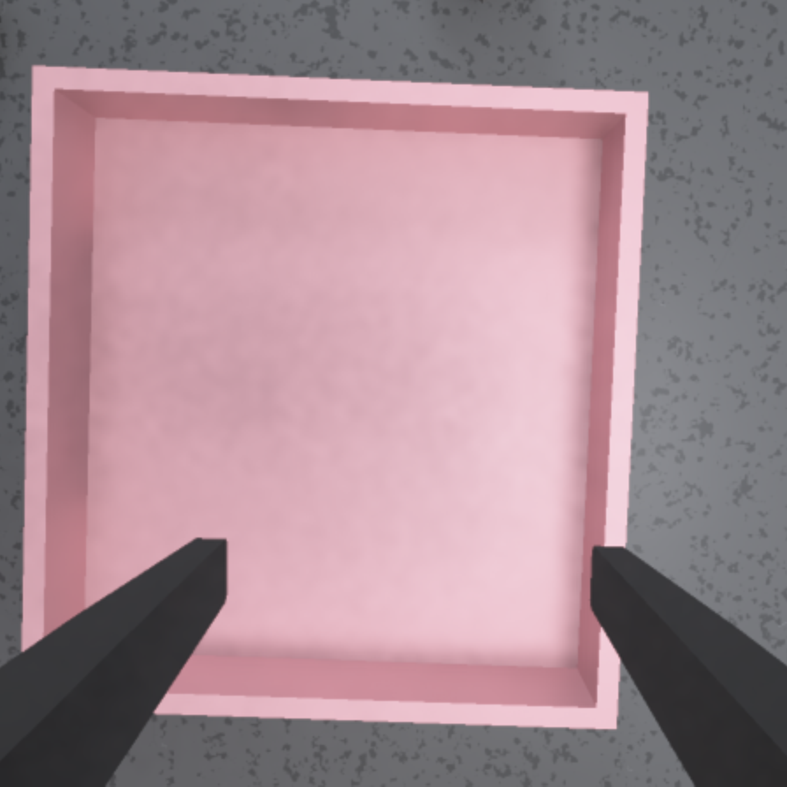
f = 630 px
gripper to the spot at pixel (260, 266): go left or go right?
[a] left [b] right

[a] left

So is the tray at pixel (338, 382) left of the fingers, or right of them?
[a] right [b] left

[b] left

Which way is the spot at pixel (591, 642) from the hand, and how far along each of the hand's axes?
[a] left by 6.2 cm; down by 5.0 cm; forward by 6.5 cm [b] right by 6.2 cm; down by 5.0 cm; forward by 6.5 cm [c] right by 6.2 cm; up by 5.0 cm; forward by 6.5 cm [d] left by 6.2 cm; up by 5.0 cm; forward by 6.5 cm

[b] right by 6.2 cm; down by 5.0 cm; forward by 6.5 cm

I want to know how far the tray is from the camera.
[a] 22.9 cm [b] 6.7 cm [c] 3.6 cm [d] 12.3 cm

[a] 22.9 cm

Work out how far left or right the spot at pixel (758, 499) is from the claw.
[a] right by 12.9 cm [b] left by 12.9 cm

[a] right by 12.9 cm

